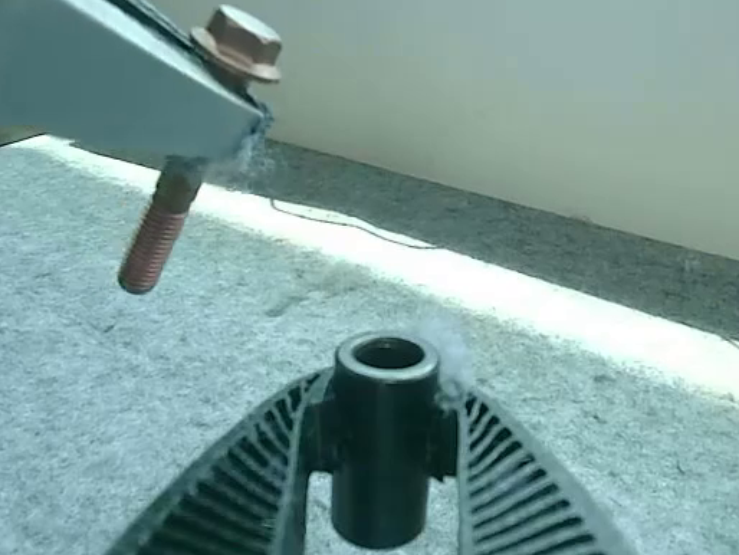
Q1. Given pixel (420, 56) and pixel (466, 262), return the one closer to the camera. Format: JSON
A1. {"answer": "pixel (466, 262)"}

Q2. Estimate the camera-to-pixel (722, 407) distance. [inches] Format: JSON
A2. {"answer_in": 12.3}

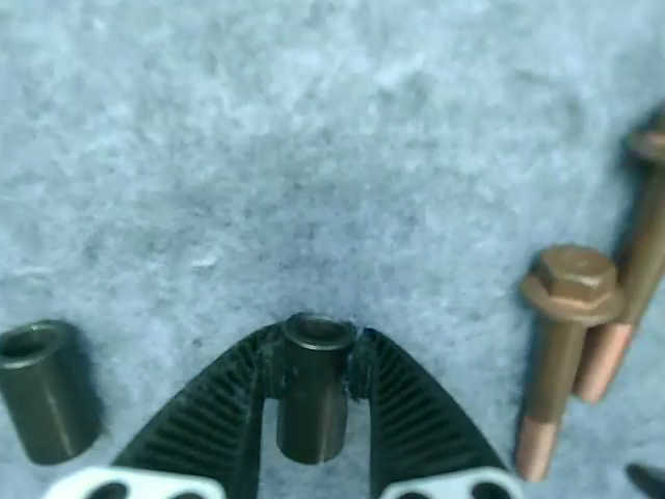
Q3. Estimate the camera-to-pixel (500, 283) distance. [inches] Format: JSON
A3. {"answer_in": 4.5}

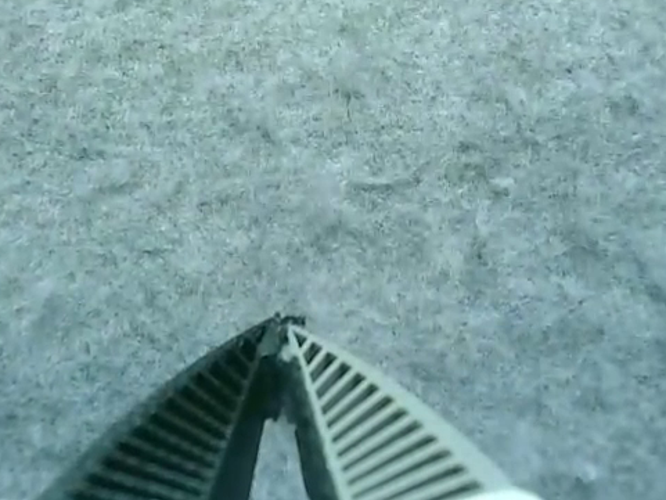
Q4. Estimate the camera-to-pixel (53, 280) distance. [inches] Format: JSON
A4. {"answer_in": 7.0}

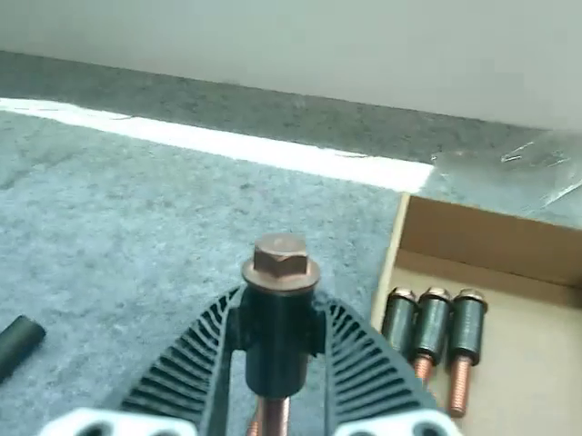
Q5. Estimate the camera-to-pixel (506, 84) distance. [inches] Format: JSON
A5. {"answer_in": 16.3}

